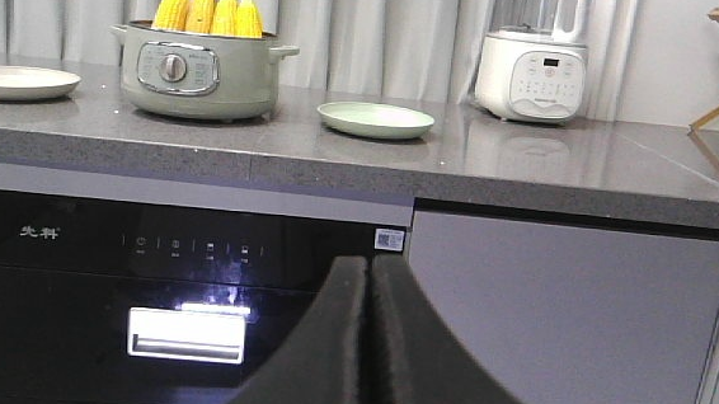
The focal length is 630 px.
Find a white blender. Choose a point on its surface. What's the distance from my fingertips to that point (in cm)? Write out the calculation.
Where the fingertips would meet: pixel (372, 304), depth ≈ 12.0 cm
White blender: pixel (537, 32), depth ≈ 131.5 cm
Forward = object depth − fingertip depth = 131.5 − 12.0 = 119.5 cm
Right of the fingertips ≈ 34.1 cm
Down from the fingertips ≈ -26.4 cm
Straight-line distance = √(forward² + right² + down²) = √(119.5² + 34.1² + (-26.4)²) = 127.0 cm
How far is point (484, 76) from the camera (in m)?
1.35
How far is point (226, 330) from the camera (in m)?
0.92
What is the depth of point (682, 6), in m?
1.43
